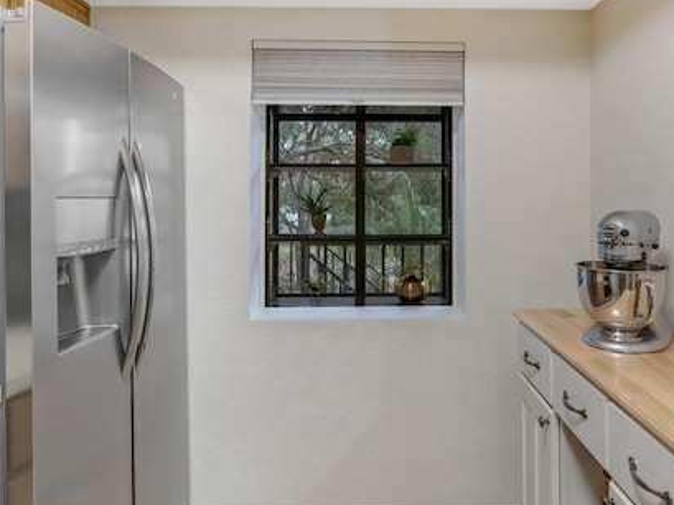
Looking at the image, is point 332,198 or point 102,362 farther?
point 332,198

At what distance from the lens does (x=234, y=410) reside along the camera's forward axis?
7.99ft

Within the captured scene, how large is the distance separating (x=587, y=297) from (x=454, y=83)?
1.21 meters

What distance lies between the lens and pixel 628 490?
1116 mm

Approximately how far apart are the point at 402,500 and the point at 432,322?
786mm

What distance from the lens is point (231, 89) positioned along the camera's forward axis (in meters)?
2.33

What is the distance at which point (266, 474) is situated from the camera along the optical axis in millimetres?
2458

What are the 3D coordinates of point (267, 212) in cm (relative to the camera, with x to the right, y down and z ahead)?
(-33, -20, 269)

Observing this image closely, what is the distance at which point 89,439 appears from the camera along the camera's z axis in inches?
61.2

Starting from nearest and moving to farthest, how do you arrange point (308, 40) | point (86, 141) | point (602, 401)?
point (602, 401) → point (86, 141) → point (308, 40)

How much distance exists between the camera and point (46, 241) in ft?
4.43

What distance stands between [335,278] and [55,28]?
66.3 inches

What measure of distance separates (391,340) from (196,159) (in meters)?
1.14

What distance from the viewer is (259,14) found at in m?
2.30

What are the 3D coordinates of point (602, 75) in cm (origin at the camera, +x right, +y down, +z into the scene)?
(110, -74, 216)

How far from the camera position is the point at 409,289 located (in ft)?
8.51

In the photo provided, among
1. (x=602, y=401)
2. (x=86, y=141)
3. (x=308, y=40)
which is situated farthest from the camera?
(x=308, y=40)

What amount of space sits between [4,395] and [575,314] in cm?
169

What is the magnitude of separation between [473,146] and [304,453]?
1.51 meters

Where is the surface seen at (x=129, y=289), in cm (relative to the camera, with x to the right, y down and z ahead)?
(-62, 11, 171)

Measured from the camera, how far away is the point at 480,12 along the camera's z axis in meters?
2.26

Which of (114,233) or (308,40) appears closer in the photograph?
(114,233)

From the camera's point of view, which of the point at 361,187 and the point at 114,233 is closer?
the point at 114,233
